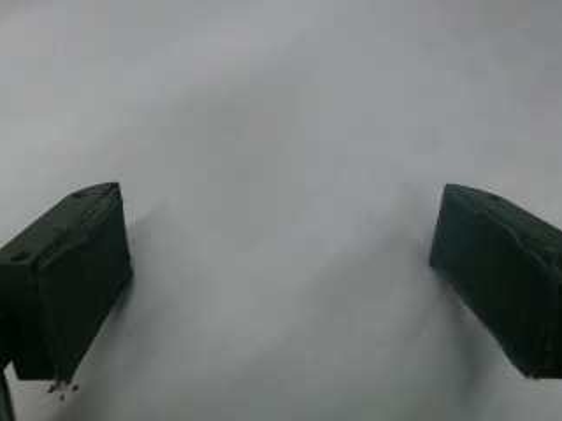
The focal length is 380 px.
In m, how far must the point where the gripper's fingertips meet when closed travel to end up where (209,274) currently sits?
0.027

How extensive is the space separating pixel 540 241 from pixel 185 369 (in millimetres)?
79

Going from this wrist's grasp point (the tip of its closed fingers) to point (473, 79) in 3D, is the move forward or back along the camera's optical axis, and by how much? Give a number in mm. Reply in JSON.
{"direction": "forward", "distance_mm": 25}

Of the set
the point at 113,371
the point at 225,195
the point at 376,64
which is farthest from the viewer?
the point at 376,64

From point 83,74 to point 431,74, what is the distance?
121 millimetres

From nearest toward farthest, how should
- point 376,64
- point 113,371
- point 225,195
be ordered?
point 113,371, point 225,195, point 376,64

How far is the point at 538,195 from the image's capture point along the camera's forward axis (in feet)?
0.389

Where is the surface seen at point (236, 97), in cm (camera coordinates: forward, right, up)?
(12.6, -1.5, 3.8)

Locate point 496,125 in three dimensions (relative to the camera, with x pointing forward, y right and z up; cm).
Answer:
(13.0, 7.1, 2.8)

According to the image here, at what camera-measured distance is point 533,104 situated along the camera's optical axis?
0.136 metres

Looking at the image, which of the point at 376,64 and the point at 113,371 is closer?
the point at 113,371

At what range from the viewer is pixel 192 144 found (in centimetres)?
11.7

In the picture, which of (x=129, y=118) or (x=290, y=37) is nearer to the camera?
(x=129, y=118)

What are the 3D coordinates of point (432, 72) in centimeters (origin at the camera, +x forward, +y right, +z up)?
(13.8, 5.3, 4.9)

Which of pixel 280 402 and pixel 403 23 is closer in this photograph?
pixel 280 402

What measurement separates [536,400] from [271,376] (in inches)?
2.35

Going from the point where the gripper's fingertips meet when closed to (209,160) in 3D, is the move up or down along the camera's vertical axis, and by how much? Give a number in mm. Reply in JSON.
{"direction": "up", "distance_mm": 22}

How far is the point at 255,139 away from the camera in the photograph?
12.0cm

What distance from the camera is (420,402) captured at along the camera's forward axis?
9.3cm

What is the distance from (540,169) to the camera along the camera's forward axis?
0.408 feet

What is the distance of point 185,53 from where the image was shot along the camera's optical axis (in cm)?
13.3

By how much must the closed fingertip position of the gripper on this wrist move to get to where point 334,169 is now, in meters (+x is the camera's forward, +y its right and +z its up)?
(0.005, 0.013, 0.019)

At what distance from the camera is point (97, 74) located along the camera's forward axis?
126mm

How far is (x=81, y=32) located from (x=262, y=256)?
108mm

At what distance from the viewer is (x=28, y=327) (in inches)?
2.32

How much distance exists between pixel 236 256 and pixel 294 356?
0.098ft

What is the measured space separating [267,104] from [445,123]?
0.193 feet
